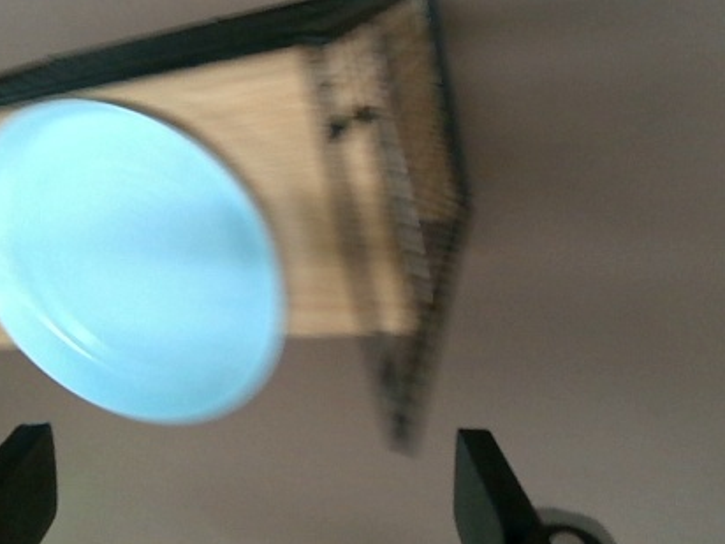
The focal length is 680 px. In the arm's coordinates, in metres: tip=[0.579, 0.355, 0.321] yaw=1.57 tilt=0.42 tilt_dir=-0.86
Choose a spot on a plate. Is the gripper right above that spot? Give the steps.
Plate: pixel (120, 249)
Where the gripper would land: (390, 206)
Gap right in the image ~ -0.123 m
Gap up in the image ~ -0.027 m
Image right, in the arm's axes = (cos(yaw), sin(yaw)) = (cos(1.57), sin(1.57)) = (0.001, 1.000)
Image up, in the arm's axes = (-sin(yaw), cos(yaw)) = (-1.000, 0.001)
Move = gap right * image right + gap up * image up = -0.123 * (0.001, 1.000) + (-0.027) * (-1.000, 0.001) = (0.027, -0.123) m
Target = tip + move = (0.579, 0.355) + (0.027, -0.123) = (0.606, 0.232) m
Distance to move = sqrt(0.027**2 + (-0.123)**2) = 0.126 m
Lined up (within 0.02 m)? 0.126 >= 0.02, so no
